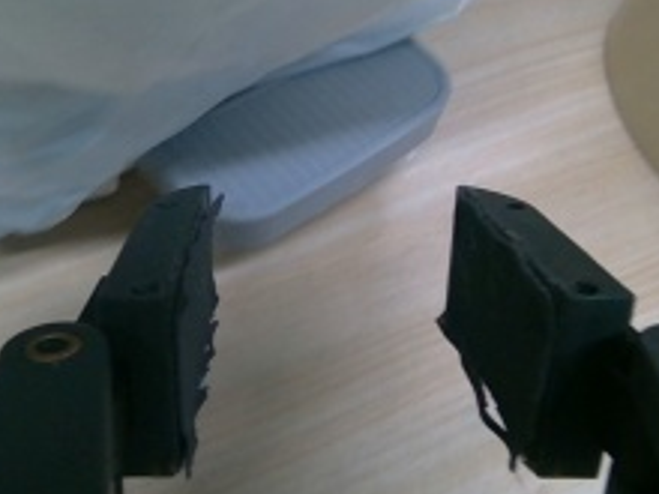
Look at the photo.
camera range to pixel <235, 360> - 14cm.
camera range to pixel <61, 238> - 15cm.
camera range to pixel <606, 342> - 8cm.
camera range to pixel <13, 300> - 14cm.
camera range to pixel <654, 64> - 18cm.
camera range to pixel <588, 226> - 18cm.
